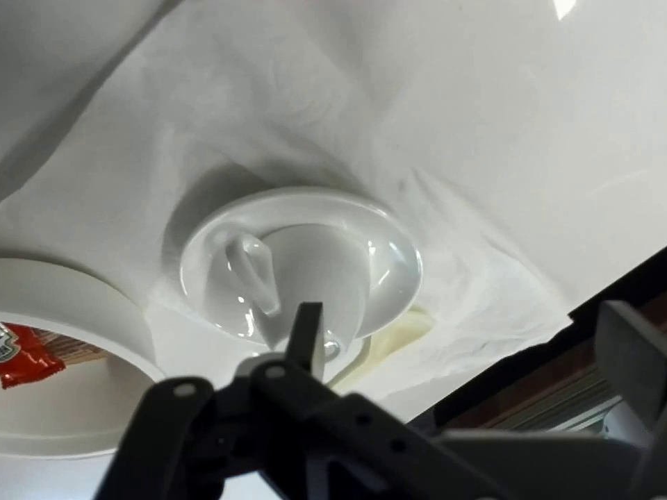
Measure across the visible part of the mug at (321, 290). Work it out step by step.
Physical size: about 5.7 cm
Endpoints: (251, 301), (370, 284)
Size in pixels = sqrt((370 - 251)^2 + (301 - 284)^2) = 120 px
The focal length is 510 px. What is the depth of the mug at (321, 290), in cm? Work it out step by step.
Depth = focal length * physical size / size in pixels = 510 * 5.7 / 120 = 24.2 cm
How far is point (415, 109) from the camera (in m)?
0.206
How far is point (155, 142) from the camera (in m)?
0.204
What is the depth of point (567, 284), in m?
0.305
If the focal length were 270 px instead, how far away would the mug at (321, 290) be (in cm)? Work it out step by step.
Depth = focal length * physical size / size in pixels = 270 * 5.7 / 120 = 12.8 cm
